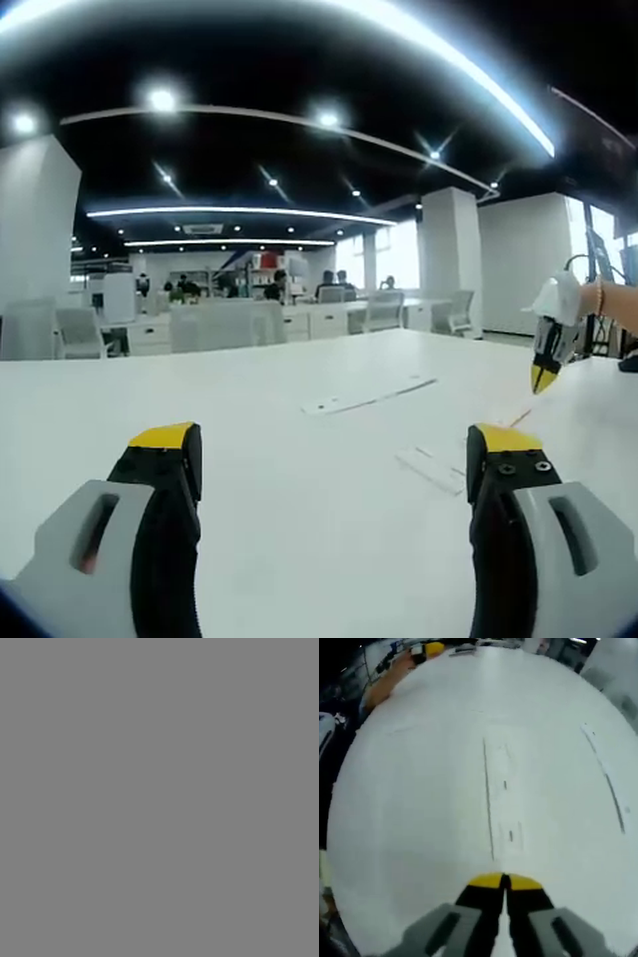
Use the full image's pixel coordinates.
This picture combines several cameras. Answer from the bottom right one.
distance the cover seen at x=499, y=797 to pixel x=606, y=796: 0.183 metres
lens-to-cover seen at x=499, y=797 distance: 0.159 metres
Euclidean distance pixel x=541, y=773 to pixel x=566, y=883: 0.145 metres
depth of pixel x=527, y=771: 0.172 metres
pixel x=566, y=883-pixel x=606, y=796 closer to camera: pixel x=566, y=883
depth reading for pixel x=541, y=773: 0.171 metres
